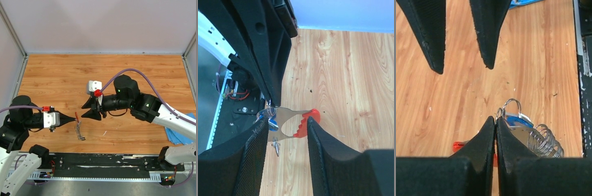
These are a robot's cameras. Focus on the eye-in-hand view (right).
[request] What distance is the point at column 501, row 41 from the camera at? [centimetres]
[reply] Around 57.5 cm.
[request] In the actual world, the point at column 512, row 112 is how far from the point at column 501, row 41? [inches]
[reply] Roughly 8.3 in in a straight line.
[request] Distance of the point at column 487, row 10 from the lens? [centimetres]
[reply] I'd estimate 12.2 cm.
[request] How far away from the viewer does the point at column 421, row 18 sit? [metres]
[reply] Somewhere near 0.127 m.
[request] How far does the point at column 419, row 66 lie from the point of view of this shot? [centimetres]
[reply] The camera is 63.6 cm from the point at column 419, row 66.
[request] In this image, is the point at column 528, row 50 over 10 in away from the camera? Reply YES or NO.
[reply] YES.
